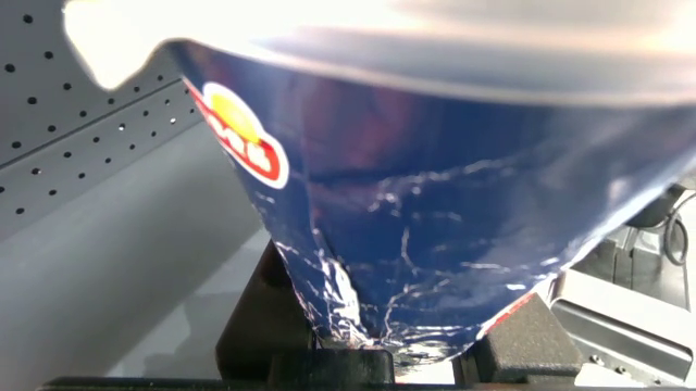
**Work out how far the spot at pixel <66, 332> is from the camera's viewpoint. Answer in a sentence.**
Relative to the camera, the spot at pixel <66, 332> sits at a depth of 22.5 cm.

**Need depth of the spot at pixel <17, 116> from the camera. Tell me briefly.**
The depth of the spot at pixel <17, 116> is 25.0 cm.

**Measure the spot at pixel <66, 332> to the spot at pixel <147, 330>, straight line. Answer in a sentence.**
The Euclidean distance from the spot at pixel <66, 332> to the spot at pixel <147, 330> measures 4.7 cm.

